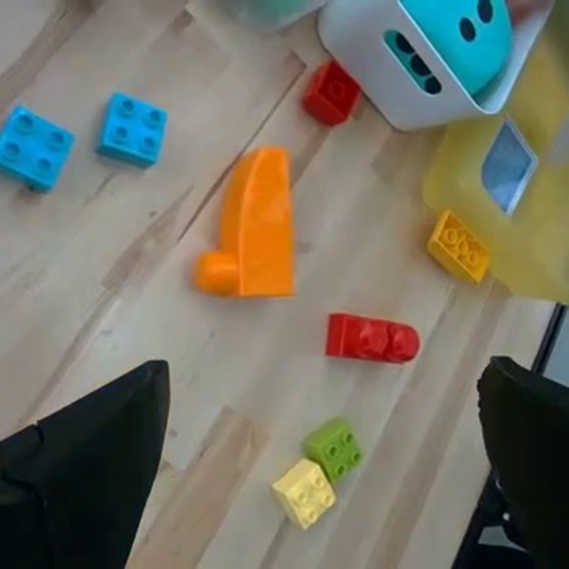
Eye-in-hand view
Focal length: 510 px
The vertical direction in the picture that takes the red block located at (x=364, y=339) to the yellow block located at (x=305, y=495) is down.
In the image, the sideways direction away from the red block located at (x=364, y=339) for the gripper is left.
